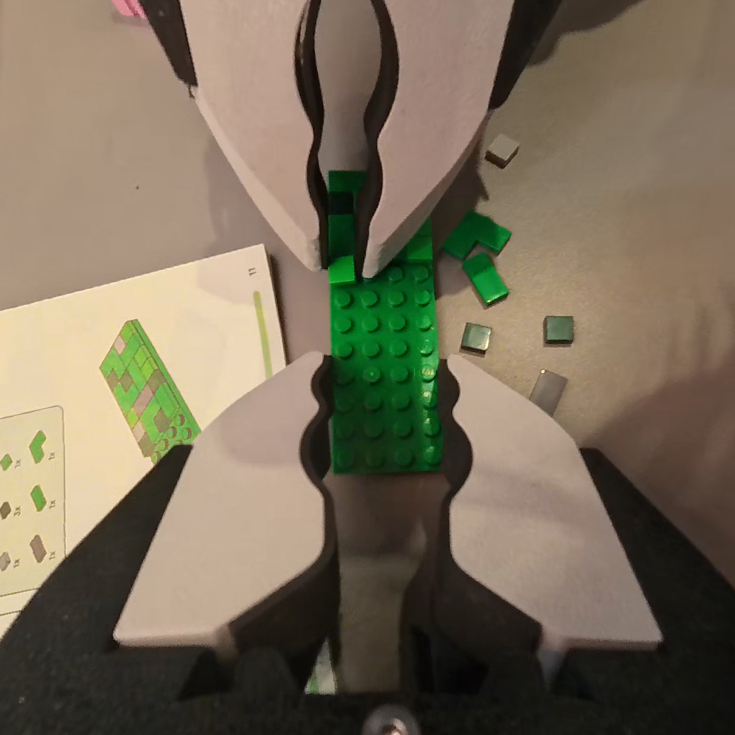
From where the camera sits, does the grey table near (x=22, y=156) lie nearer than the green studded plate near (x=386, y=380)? no
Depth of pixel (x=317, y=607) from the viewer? It's about 0.071 m away.
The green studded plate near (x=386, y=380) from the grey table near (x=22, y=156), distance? Somewhere around 0.167 m.
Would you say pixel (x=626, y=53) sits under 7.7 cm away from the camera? no
